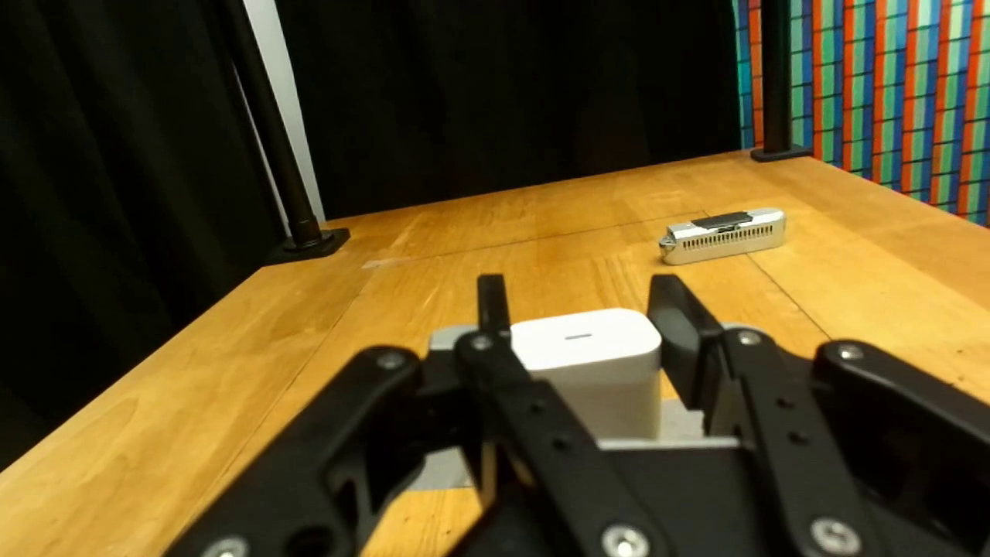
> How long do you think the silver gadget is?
about 0.090 m
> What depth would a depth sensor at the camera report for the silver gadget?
about 0.414 m
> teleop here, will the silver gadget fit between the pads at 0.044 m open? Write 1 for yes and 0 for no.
1
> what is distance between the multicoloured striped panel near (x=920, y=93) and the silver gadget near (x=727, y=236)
about 0.646 m
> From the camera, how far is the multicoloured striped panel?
about 0.821 m
